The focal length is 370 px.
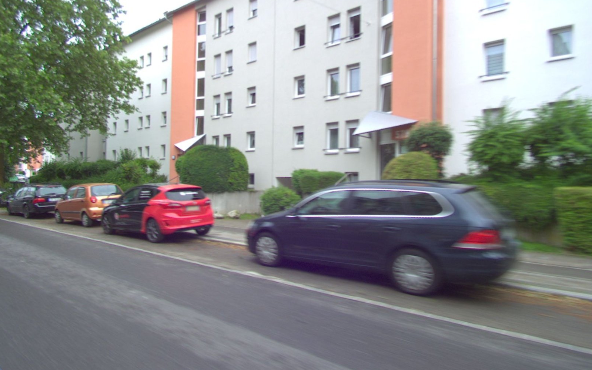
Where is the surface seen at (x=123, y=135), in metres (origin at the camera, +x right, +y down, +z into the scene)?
(-16.38, -4.53, 33.79)

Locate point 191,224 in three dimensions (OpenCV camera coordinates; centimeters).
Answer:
(-263, 96, 911)

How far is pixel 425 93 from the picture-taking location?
14.9m

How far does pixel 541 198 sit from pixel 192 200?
9.78 m

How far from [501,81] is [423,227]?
42.2 feet

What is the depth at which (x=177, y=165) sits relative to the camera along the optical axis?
21334 mm

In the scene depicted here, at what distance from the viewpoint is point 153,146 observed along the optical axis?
30531mm

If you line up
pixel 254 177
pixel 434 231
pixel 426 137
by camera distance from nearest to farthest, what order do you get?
pixel 434 231 < pixel 426 137 < pixel 254 177

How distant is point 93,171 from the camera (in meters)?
28.2

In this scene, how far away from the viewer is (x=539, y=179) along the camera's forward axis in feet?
37.6

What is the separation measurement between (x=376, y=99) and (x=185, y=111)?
14094mm

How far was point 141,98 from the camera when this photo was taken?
3230cm

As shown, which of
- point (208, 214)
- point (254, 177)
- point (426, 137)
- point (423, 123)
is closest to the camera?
point (208, 214)

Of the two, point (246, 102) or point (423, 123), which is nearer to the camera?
point (423, 123)

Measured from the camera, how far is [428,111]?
14939 mm

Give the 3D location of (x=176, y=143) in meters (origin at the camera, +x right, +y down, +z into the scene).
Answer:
(-8.47, -2.88, 25.53)

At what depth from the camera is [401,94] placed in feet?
52.2

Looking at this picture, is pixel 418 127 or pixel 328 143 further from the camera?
pixel 328 143

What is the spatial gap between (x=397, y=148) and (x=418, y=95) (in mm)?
2319

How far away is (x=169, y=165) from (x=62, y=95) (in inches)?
364

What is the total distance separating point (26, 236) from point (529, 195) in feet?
47.9

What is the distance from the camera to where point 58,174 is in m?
32.9

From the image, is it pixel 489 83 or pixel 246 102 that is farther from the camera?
pixel 246 102
